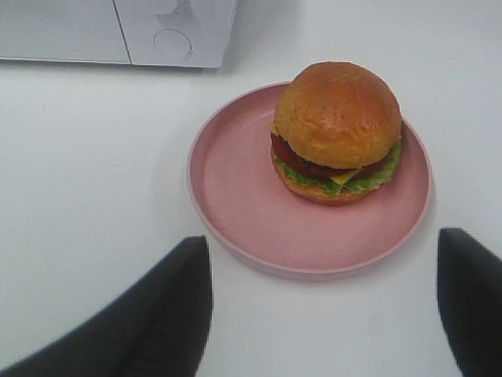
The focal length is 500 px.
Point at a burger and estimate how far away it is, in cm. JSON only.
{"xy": [336, 124], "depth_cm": 38.4}
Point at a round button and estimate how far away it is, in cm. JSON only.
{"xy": [172, 43], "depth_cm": 50.3}
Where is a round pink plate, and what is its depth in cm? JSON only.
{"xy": [285, 234], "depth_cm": 40.8}
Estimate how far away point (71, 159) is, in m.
0.455
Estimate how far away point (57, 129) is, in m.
0.479
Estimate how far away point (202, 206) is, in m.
0.407
